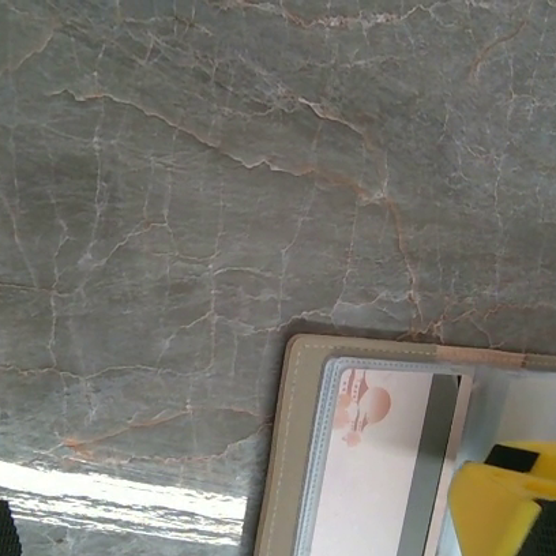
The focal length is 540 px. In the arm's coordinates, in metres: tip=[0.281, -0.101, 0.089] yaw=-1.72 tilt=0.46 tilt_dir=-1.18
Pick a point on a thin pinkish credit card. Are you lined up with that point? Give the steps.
Thin pinkish credit card: at (365, 506)
Where the gripper would land: (177, 390)
Offset right in the image ≈ 0.062 m
Offset up in the image ≈ -0.049 m
Image right, in the arm's axes = (cos(yaw), sin(yaw)) = (cos(-1.72), sin(-1.72)) = (-0.149, -0.989)
Image up, in the arm's axes = (-sin(yaw), cos(yaw)) = (0.989, -0.149)
Move = offset right × image right + offset up × image up = 0.062 × (-0.149, -0.989) + (-0.049) × (0.989, -0.149) = (-0.058, -0.054) m
Goal = tip + move = (0.281, -0.101) + (-0.058, -0.054) = (0.223, -0.155) m
Distance to move = √((-0.058)² + (-0.054)²) = 0.079 m
Lined up (within 0.02 m)? 0.079 ≥ 0.02, so no
